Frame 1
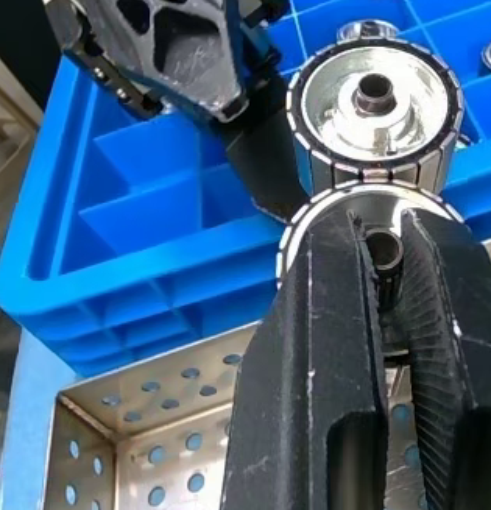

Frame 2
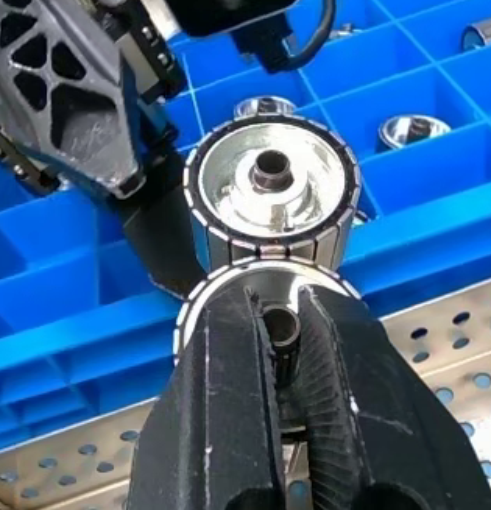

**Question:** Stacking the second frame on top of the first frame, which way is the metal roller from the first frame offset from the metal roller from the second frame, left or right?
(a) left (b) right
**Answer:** b

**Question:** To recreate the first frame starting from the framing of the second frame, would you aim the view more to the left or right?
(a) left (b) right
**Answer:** a

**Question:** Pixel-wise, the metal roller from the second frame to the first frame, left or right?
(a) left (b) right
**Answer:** b

